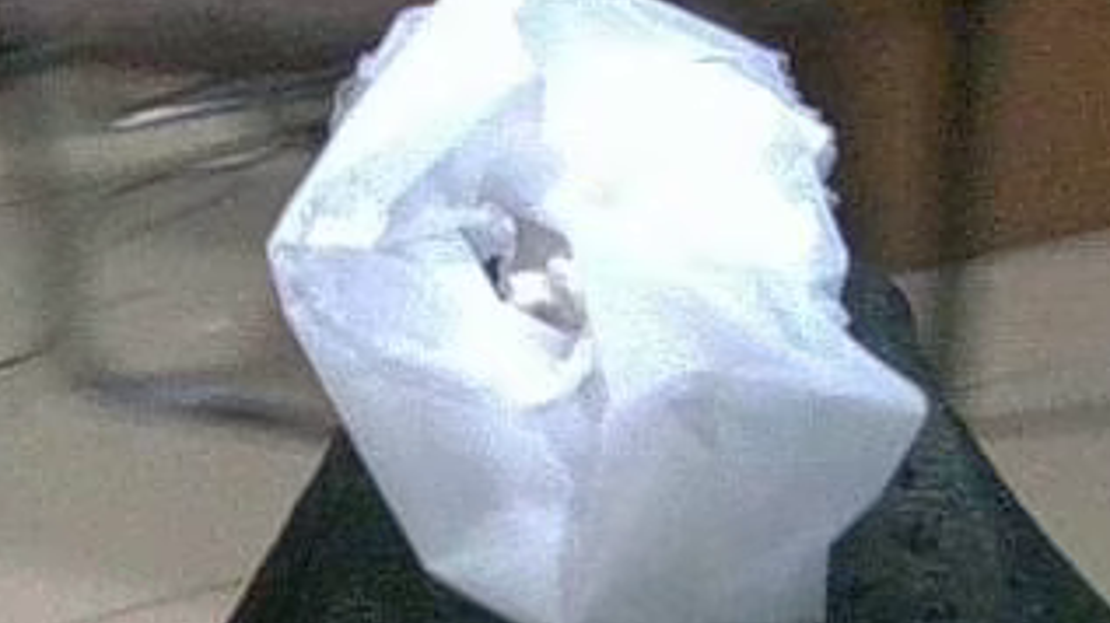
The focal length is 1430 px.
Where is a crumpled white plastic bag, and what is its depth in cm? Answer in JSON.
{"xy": [579, 341], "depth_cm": 6.5}
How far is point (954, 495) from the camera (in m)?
0.07
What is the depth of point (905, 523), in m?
0.06
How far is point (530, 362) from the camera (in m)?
0.07
